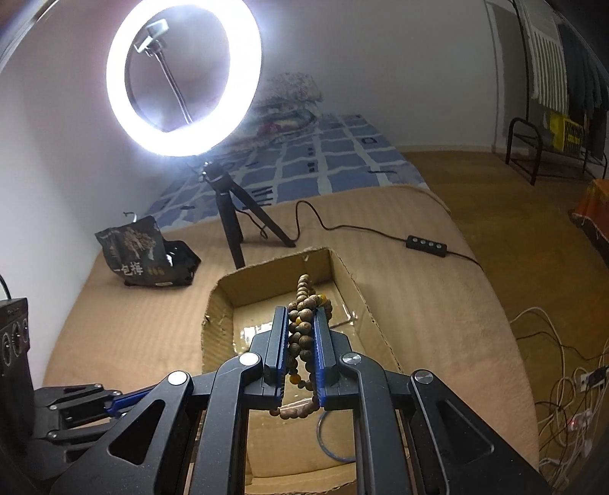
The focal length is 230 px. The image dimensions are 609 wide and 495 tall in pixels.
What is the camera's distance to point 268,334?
0.100 m

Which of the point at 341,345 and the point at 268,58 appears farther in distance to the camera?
the point at 268,58

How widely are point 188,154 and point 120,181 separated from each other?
697 millimetres

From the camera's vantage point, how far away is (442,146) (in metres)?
1.356

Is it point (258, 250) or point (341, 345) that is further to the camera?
point (258, 250)

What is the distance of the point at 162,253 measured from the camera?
0.358 m

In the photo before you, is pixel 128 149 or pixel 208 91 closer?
pixel 208 91

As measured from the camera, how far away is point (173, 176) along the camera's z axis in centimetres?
103.9

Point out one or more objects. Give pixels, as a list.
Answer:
- lit ring light [183,80]

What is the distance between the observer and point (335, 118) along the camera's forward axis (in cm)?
121.2

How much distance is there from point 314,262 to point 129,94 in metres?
0.377

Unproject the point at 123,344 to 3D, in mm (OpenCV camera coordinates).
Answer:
(-328, 171, 322)

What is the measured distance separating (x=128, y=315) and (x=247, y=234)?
313mm

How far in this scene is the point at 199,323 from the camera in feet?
1.094

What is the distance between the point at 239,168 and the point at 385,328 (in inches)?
31.02

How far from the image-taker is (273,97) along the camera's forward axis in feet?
2.713

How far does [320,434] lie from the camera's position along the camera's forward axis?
0.600ft

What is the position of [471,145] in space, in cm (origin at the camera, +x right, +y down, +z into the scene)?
(132.0, -82.5, 129.7)
